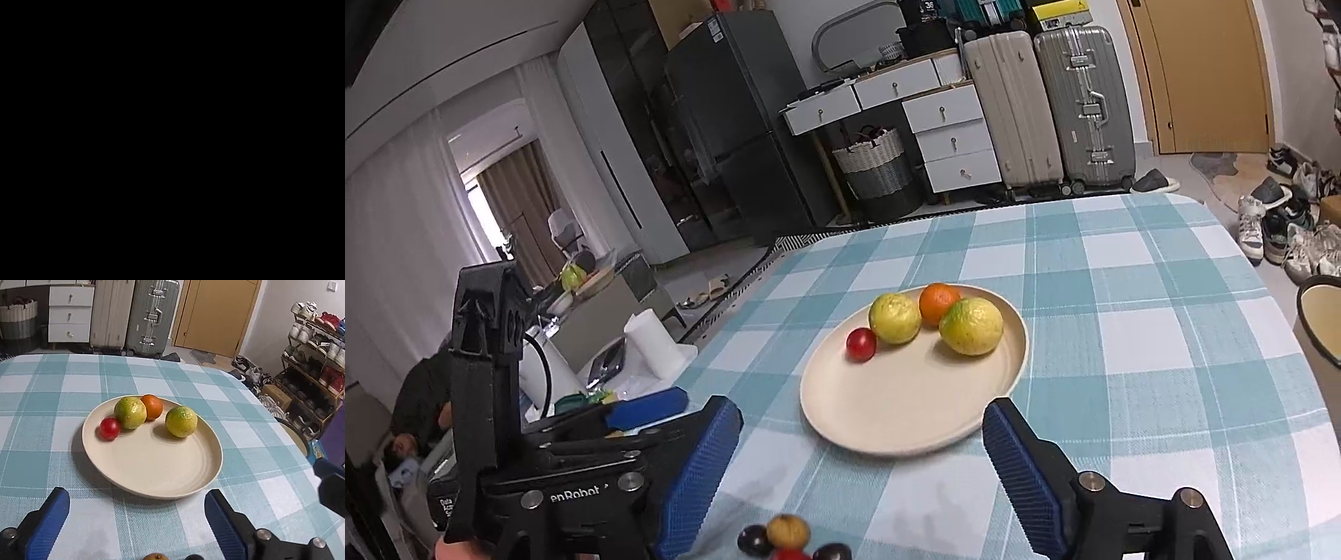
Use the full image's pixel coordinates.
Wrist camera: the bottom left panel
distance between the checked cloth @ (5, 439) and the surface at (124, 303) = 1.532 m
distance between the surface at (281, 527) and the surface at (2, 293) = 2.414 m
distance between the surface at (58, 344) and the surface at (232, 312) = 1.943 m
